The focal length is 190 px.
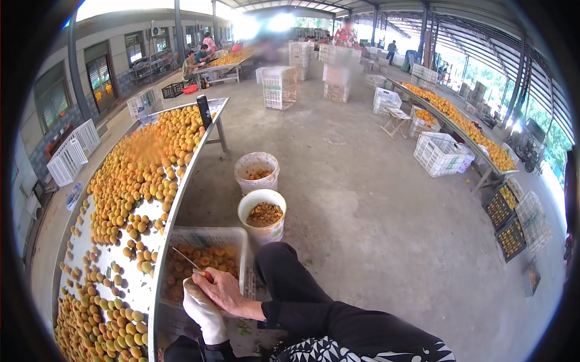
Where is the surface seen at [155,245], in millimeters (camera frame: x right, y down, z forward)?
(-519, 195, 517)

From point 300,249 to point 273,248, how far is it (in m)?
0.514

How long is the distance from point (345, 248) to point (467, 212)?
1.169 m

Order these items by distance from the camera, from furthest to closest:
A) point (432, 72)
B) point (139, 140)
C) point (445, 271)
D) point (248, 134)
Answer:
1. point (432, 72)
2. point (248, 134)
3. point (139, 140)
4. point (445, 271)

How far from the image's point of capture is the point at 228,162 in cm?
143.5

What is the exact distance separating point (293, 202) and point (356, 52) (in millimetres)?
2261

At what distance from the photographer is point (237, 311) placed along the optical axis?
0.301 m

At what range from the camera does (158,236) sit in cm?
53.6

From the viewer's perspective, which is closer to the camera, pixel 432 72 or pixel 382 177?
pixel 382 177

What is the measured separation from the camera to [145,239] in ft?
1.804

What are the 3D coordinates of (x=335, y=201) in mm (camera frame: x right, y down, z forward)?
(248, 58, 1194)

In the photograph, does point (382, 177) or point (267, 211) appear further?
point (382, 177)

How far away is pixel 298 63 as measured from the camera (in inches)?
106.47

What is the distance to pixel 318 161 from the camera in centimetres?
145.7

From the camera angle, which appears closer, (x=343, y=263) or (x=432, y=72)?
(x=343, y=263)

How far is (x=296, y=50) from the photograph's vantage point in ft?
8.140

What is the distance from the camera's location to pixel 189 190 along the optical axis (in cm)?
129.9

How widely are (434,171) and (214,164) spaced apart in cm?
189.9

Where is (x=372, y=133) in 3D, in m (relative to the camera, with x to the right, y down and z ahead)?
(0.804, -0.624, 1.788)

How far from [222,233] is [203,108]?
0.747 meters

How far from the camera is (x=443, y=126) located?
84.48 inches

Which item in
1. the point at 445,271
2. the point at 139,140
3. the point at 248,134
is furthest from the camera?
the point at 248,134

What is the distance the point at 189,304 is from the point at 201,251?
0.605 metres
